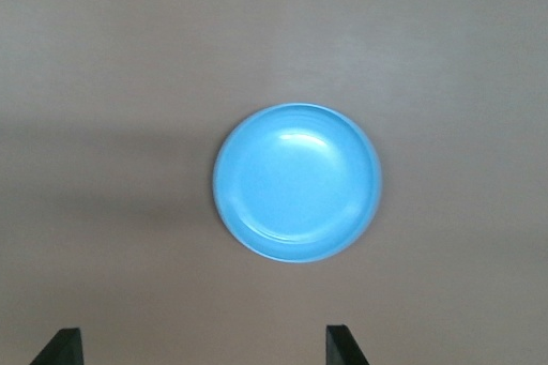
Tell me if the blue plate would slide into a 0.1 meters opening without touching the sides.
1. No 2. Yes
1
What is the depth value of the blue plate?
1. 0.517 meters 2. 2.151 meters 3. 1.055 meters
1
